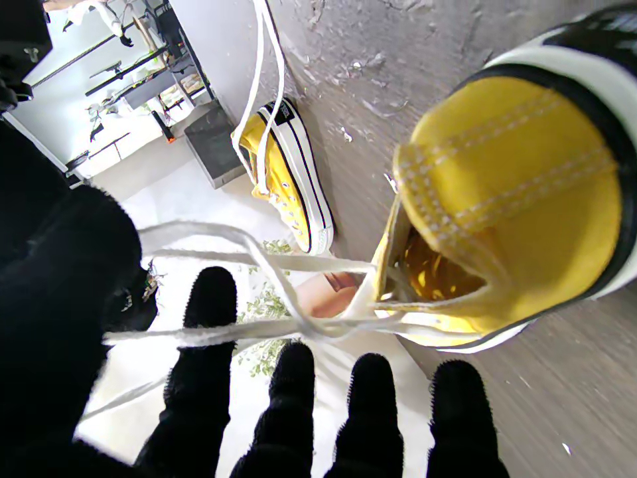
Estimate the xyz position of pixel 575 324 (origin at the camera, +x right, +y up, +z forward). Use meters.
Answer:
(0.103, -0.035, 0.161)

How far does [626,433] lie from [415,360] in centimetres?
29.9

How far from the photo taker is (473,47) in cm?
13.7

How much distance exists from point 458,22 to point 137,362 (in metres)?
0.57

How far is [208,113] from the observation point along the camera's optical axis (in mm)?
916

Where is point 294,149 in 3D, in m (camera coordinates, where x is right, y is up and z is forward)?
(-0.026, 0.091, 0.374)

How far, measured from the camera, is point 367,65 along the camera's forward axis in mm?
211

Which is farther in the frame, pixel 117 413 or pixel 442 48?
pixel 117 413

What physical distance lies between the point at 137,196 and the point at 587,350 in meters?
0.81

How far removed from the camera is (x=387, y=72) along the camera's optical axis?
0.645ft

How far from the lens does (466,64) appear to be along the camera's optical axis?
0.14m

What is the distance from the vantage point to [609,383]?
16.0 centimetres

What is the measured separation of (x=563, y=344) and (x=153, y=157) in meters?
0.88

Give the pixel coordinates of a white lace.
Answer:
[253, 329]

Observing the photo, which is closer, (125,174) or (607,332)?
(607,332)

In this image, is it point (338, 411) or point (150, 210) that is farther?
point (150, 210)

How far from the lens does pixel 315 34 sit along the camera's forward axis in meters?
0.25

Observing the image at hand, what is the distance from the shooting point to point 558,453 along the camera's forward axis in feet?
0.78
